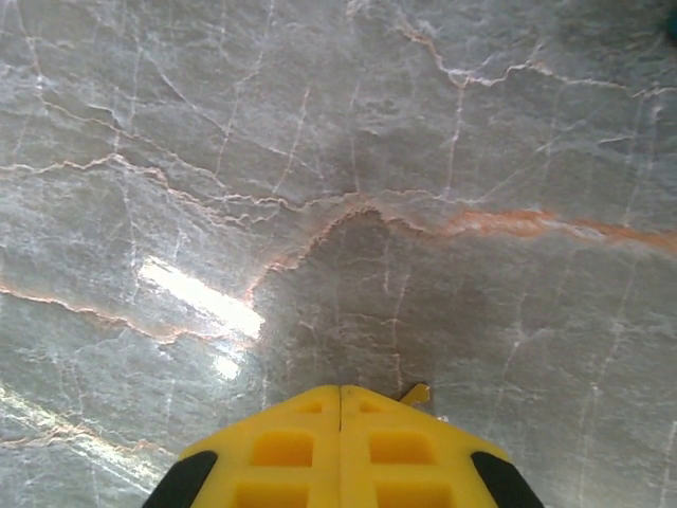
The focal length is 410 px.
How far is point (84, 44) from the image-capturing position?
0.09 meters

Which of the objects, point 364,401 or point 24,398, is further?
point 24,398

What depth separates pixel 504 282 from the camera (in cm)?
8.9

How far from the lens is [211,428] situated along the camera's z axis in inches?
3.93

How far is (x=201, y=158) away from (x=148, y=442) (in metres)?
0.07

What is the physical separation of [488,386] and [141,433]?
0.278 ft

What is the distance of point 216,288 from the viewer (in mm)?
94

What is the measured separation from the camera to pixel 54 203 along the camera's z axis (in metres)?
0.09

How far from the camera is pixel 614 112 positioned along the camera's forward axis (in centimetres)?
8.2

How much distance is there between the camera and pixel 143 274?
0.310 feet

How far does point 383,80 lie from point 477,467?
7.1cm

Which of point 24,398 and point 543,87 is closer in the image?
point 543,87

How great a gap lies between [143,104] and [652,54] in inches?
4.08

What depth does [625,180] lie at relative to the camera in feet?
0.28

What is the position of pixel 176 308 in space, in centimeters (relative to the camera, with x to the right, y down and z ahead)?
(-3.9, 1.3, 9.5)

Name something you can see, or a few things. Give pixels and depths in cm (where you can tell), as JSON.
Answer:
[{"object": "padlock", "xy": [673, 31]}, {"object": "key", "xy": [416, 394], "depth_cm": 9.4}]

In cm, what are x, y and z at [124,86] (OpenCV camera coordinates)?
(-4.7, -3.5, 8.8)
